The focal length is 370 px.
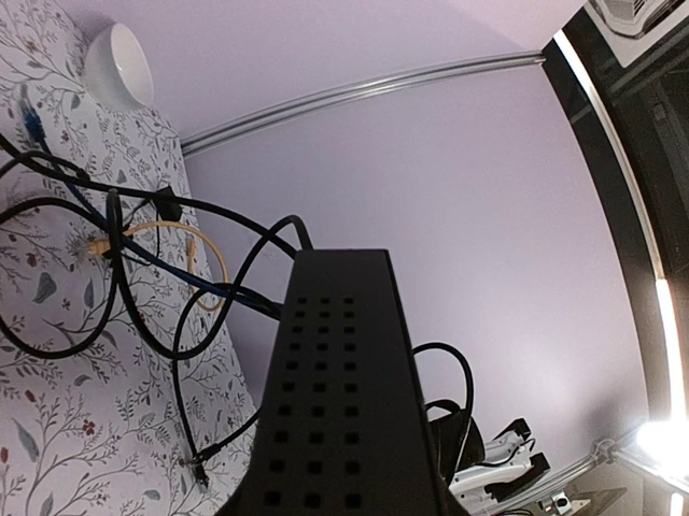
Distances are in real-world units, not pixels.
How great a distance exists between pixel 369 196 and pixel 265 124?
27.9cm

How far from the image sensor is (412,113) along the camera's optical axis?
2.544ft

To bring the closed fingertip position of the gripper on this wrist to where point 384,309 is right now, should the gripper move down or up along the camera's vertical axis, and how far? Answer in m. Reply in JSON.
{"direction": "up", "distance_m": 0.039}

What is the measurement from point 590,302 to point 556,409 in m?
0.272

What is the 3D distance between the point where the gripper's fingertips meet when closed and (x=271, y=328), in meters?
0.630

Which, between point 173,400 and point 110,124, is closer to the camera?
point 173,400

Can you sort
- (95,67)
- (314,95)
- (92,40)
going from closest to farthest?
(95,67) < (92,40) < (314,95)

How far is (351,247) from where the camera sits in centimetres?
74.6

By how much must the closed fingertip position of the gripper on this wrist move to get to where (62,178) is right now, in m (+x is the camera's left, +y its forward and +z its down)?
(0.258, 0.174, -0.120)

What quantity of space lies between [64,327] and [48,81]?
25.1 cm

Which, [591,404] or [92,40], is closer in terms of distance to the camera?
[92,40]

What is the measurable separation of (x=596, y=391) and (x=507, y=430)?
21.38 inches

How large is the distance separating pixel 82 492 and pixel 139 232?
31.7cm

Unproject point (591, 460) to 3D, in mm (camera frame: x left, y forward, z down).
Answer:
(-641, 683, 533)

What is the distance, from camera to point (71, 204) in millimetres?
277

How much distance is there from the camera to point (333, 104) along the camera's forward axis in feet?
2.527

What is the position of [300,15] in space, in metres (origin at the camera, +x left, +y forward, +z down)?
(0.066, 0.509, -0.387)

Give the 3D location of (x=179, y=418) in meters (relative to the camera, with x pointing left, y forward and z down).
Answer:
(0.184, 0.359, 0.188)

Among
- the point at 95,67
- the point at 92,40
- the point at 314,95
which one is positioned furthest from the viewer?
the point at 314,95

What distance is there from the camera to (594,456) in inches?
26.83

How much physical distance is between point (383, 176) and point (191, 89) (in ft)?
1.408

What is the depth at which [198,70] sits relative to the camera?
558 mm

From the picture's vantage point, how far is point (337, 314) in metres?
0.081

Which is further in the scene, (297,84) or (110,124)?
(297,84)

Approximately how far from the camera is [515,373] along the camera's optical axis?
73.3 cm

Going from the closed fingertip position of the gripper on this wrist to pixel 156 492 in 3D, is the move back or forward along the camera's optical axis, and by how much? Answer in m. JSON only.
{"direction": "forward", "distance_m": 0.165}

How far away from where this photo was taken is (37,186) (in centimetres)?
23.5
